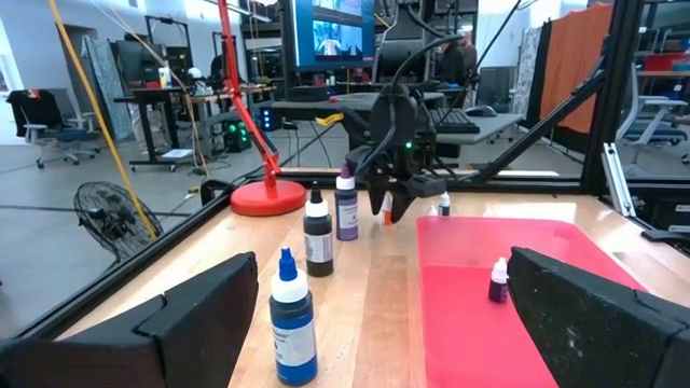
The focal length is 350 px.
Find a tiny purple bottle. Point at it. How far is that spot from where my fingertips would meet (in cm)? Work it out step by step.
Where the fingertips would meet: at (380, 258), depth ≈ 11.0 cm
Tiny purple bottle: at (498, 281), depth ≈ 38.3 cm
Ahead = object depth - fingertip depth = 38.3 - 11.0 = 27.3 cm
Right of the fingertips ≈ 15.6 cm
Down from the fingertips ≈ 7.4 cm
Total distance = sqrt(ahead^2 + right^2 + down^2) = sqrt(27.3^2 + 15.6^2 + 7.4^2) = 32.3 cm
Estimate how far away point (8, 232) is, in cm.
242.7
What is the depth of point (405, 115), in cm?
43.3
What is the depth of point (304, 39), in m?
1.207
